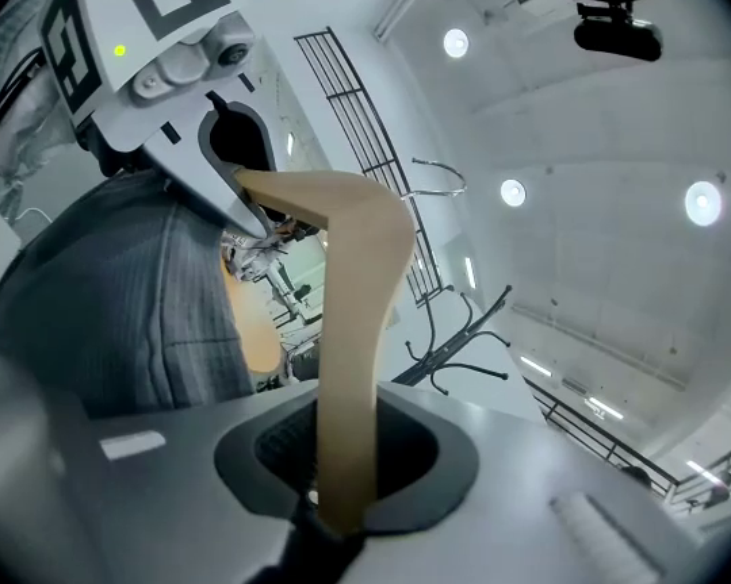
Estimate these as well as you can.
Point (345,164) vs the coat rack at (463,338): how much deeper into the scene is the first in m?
2.74 m

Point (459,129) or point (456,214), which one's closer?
point (459,129)

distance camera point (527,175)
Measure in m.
2.98 m

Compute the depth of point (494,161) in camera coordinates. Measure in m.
3.28 m

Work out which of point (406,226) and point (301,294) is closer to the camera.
point (406,226)

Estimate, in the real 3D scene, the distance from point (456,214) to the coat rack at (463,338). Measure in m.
4.83 m

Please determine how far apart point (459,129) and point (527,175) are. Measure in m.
1.66 m

